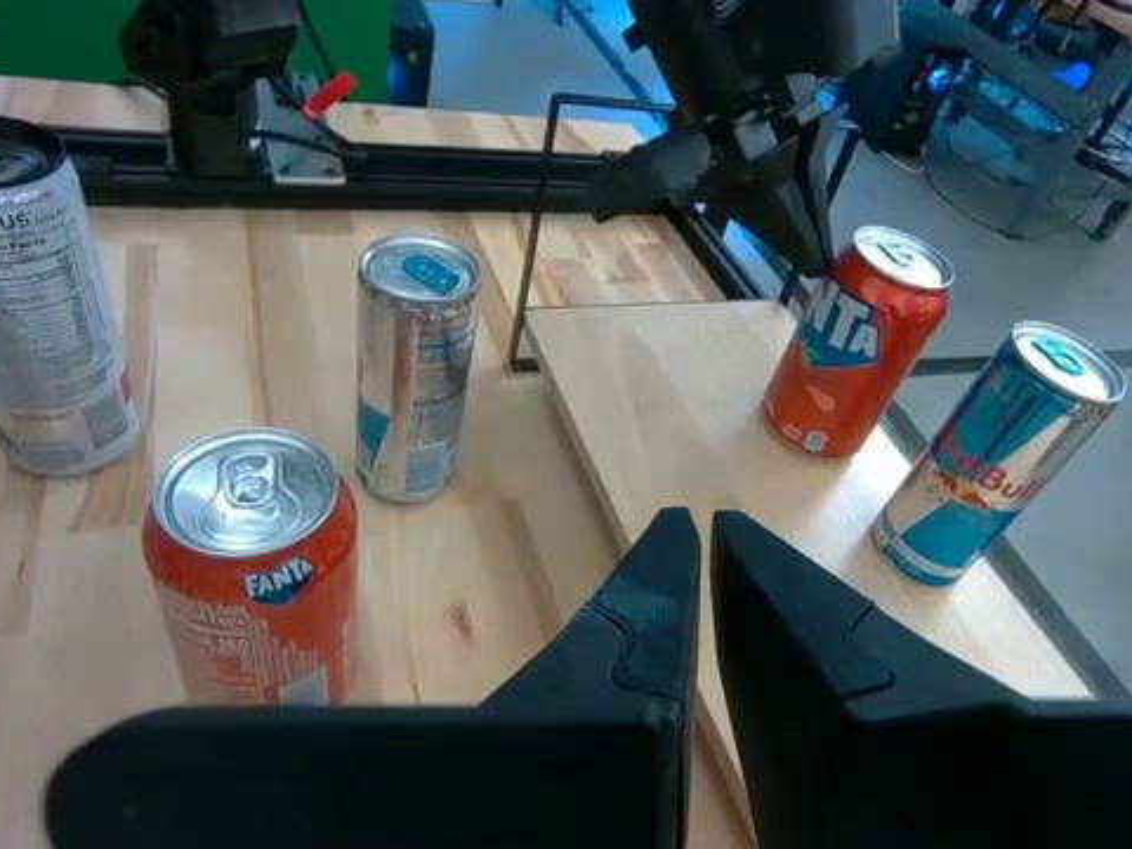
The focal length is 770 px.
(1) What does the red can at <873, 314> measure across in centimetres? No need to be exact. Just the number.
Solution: 6
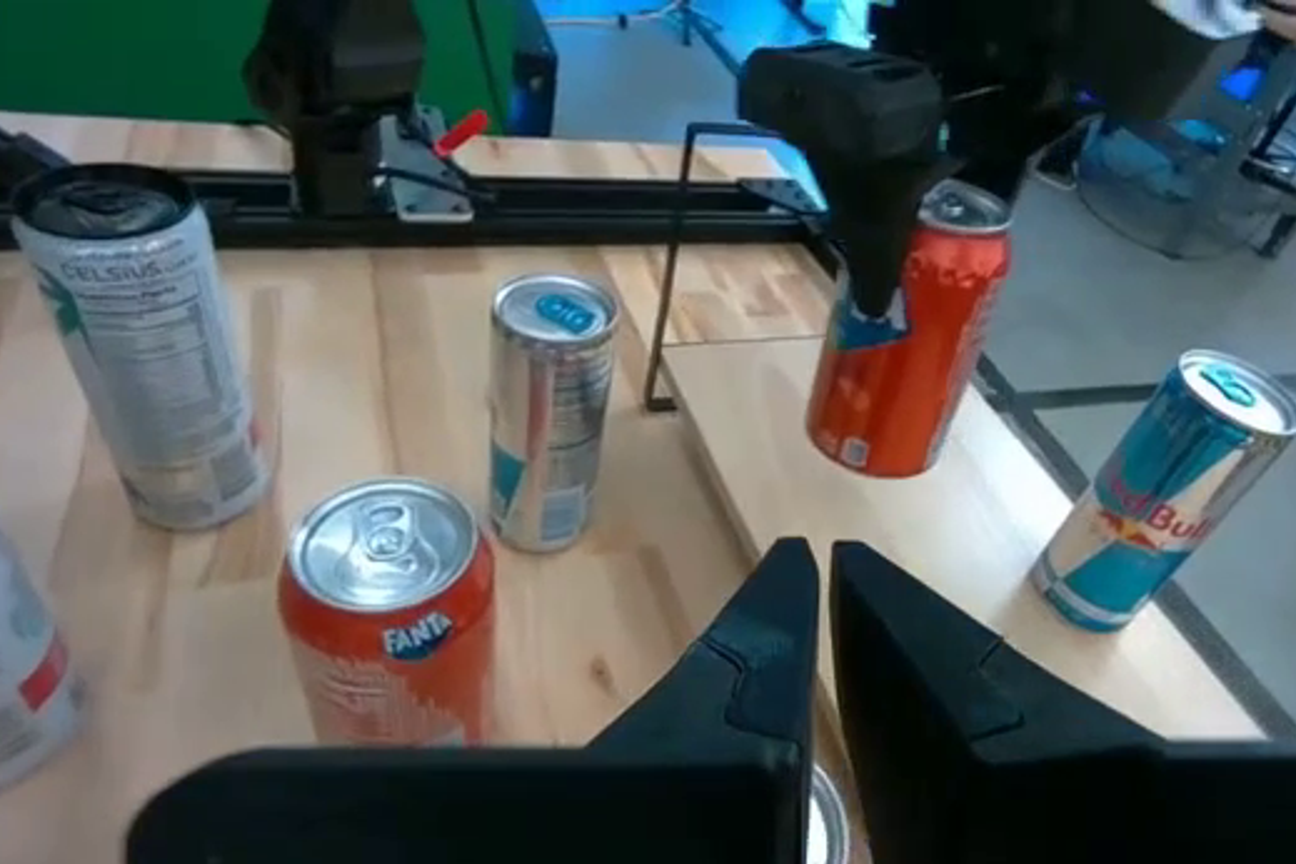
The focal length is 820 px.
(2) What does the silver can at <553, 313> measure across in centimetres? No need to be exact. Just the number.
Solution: 5
